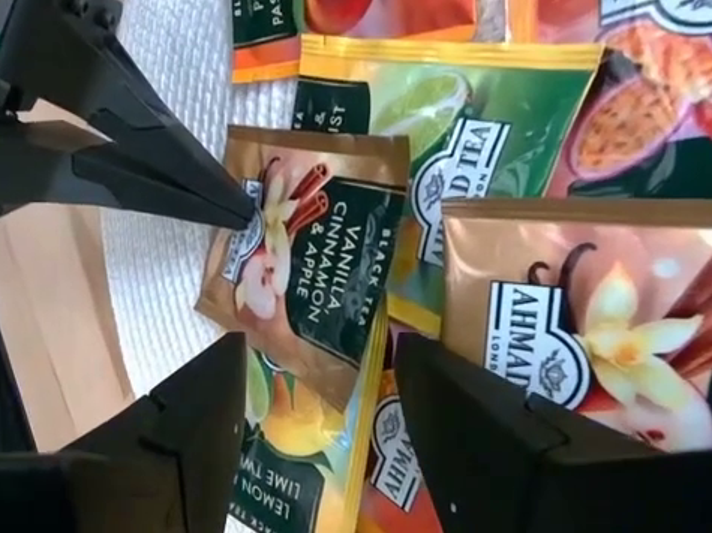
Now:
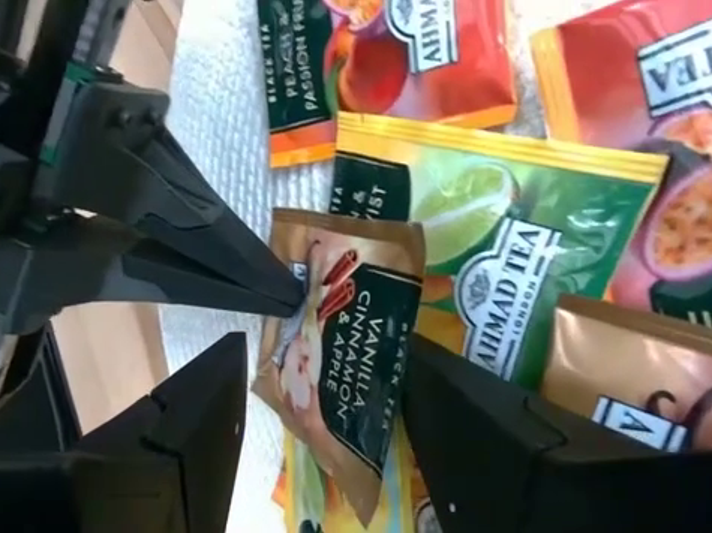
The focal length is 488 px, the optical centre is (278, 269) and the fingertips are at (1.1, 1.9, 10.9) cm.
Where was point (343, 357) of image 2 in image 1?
[316, 265]
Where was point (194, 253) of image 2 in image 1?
[148, 157]
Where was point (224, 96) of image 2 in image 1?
[184, 10]
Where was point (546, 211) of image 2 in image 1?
[496, 108]
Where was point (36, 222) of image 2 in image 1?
out of view
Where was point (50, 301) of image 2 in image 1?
out of view
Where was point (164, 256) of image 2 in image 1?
[116, 159]
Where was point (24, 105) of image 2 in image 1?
out of view
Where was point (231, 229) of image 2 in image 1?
[186, 138]
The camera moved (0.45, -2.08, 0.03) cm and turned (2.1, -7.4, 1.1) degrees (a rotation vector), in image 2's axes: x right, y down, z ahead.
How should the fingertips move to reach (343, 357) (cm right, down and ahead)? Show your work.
Same point in image 1: (316, 265)
Lens distortion: small
With the camera's turn undone = (316, 265) rotated by (-2.1, 7.4, -1.1) degrees = (381, 282)
Shift in y = 282 - 357 = -75 px
Pixels from centre = 282 - 269 = 13 px
Depth = (focal length * move down - pixels from centre * move ahead) / shift = (488 * (-2.08) - 13 * 0.03) / (-75) = (-1015.04 - 0.39) / (-75) = -1015.43 / (-75) = 13.5 cm
Right of the camera = (x - centre x) * depth / focal length = (343 - 278) * 13.5 / 488 = 1.8 cm
Down from the camera = (y - centre y) * depth / focal length = (357 - 269) * 13.5 / 488 = 2.4 cm
From the fingertips = (right, down, depth) - fingertips = (1.8, 2.4, 13.5) - (1.1, 1.9, 10.9) = (0.7, 0.5, 2.6) cm
Is that point where the fingertips would close? no
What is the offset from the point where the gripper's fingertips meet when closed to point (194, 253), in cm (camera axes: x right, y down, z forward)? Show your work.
Same point in image 1: (148, 157)
Lens distortion: small
With the camera's turn undone = (148, 157) rotated by (-2.1, 7.4, -1.1) degrees = (212, 180)
Shift in y = 180 - 253 = -73 px
Pixels from centre = 180 - 269 = -89 px
Depth = (focal length * move down - pixels from centre * move ahead) / shift = (488 * (-2.08) - (-89) * 0.03) / (-73) = (-1015.04 - (-2.67)) / (-73) = -1012.37 / (-73) = 13.9 cm
Right of the camera = (x - centre x) * depth / focal length = (194 - 278) * 13.9 / 488 = -2.4 cm
Down from the camera = (y - centre y) * depth / focal length = (253 - 269) * 13.9 / 488 = -0.5 cm
From the fingertips = (right, down, depth) - fingertips = (-2.4, -0.5, 13.9) - (1.1, 1.9, 10.9) = (-3.5, -2.4, 3.0) cm
Is that point where the fingertips would close? no
